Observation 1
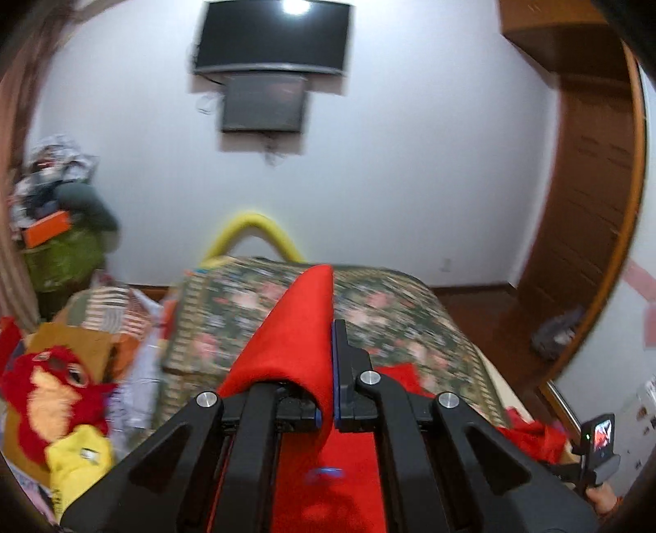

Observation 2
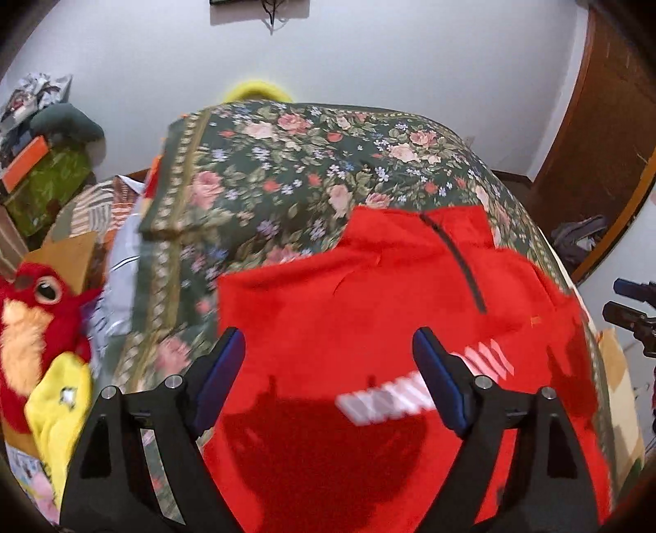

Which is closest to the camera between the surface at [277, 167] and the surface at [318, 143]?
the surface at [277, 167]
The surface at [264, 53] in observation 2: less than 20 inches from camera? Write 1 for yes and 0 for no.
0
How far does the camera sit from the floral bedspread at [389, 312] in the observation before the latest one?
21.7 inches
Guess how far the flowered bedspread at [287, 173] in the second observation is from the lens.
12.8 inches
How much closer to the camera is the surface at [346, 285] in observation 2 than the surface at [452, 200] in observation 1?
43.1 inches
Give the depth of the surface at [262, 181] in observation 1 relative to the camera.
44.1 inches
